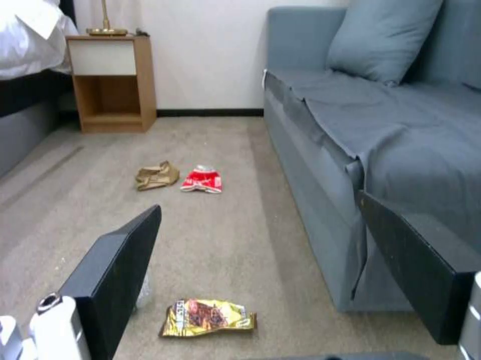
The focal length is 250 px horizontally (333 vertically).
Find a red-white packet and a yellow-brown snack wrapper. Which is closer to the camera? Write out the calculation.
Red-white packet: pixel (202, 180), depth ≈ 103.8 cm
Yellow-brown snack wrapper: pixel (207, 317), depth ≈ 54.0 cm
Compare the depths: 54.0 < 103.8
Answer: yellow-brown snack wrapper
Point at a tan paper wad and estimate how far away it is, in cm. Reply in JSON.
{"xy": [156, 176], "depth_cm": 102.3}
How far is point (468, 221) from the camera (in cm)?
41.3
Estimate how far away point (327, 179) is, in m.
0.554
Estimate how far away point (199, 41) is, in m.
1.745
